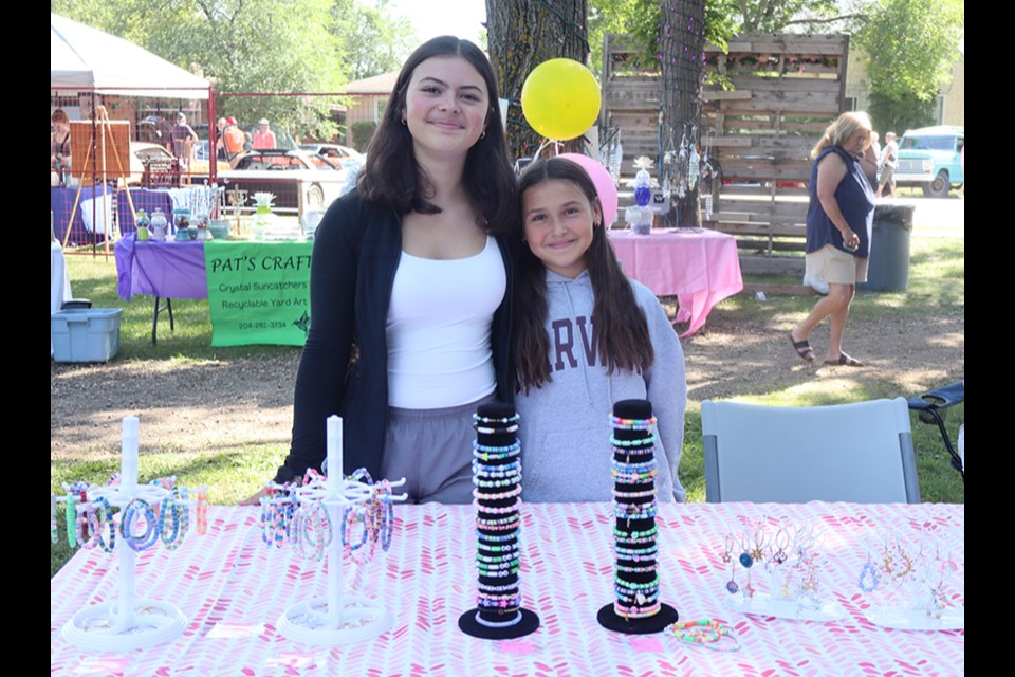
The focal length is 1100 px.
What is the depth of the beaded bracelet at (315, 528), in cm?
159.1
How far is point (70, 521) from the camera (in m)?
1.544
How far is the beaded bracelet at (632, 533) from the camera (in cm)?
162.0
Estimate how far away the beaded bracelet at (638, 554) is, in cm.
162.2
